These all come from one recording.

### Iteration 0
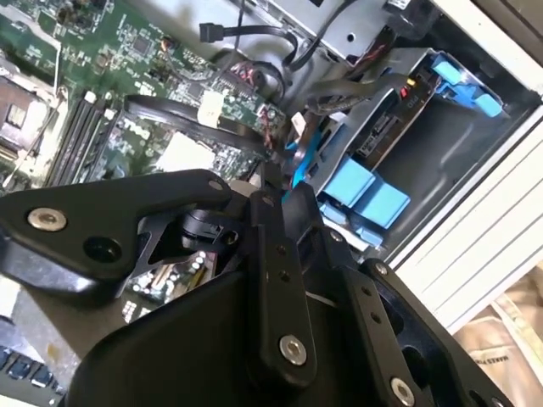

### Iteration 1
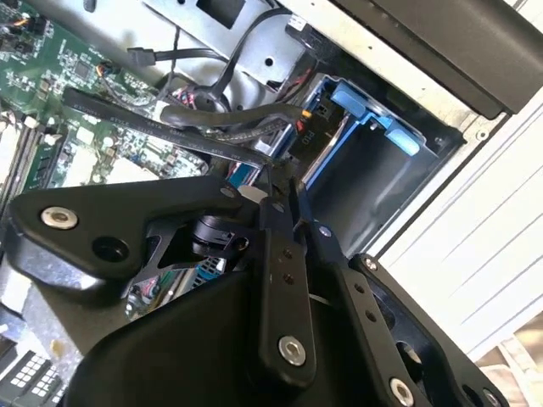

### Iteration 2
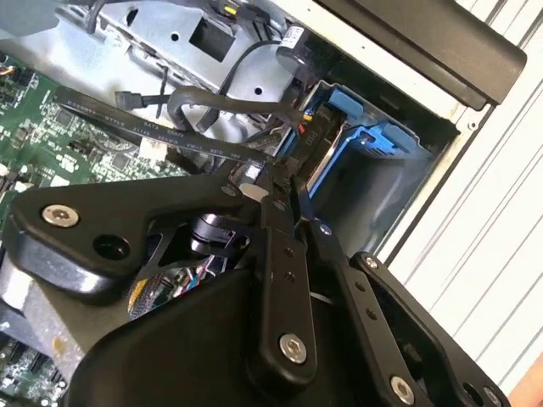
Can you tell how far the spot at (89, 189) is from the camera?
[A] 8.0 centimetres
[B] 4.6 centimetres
[A]
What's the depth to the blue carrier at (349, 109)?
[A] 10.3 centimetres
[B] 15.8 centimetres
[B]
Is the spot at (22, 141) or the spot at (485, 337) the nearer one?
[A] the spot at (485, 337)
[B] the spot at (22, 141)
[B]
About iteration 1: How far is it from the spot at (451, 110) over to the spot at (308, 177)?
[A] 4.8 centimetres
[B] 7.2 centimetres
[B]
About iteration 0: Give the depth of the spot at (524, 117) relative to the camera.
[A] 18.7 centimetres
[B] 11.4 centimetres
[A]
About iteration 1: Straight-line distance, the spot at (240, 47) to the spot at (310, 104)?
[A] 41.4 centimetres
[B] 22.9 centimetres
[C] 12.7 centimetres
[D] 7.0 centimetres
[D]
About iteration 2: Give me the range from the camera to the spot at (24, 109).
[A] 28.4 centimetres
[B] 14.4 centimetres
[A]
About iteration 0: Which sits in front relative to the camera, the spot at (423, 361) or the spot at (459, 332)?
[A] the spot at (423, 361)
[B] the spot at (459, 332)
[A]
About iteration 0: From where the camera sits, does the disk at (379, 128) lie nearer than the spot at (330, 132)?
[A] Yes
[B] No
[A]
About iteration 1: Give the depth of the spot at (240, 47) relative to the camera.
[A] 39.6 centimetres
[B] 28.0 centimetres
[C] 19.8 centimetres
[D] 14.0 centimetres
[C]
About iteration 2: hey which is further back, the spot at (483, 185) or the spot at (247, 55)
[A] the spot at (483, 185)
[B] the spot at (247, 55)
[A]
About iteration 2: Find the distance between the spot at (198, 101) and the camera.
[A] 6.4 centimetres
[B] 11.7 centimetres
[B]
